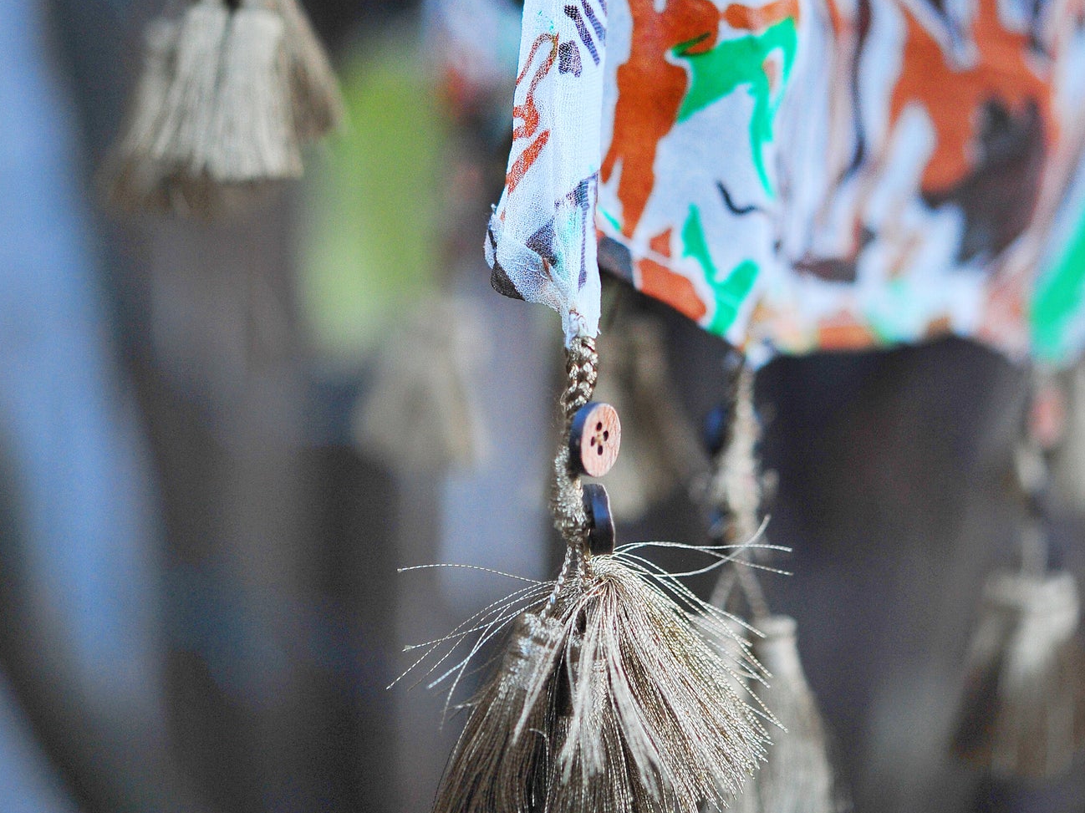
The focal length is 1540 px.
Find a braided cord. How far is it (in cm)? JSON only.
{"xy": [568, 409], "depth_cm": 21.9}
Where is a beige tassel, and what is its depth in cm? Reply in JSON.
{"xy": [229, 47], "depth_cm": 28.3}
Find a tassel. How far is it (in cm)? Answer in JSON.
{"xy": [598, 695], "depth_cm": 21.2}
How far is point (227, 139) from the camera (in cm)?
28.0
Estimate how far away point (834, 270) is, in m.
0.304
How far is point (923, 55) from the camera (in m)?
0.307
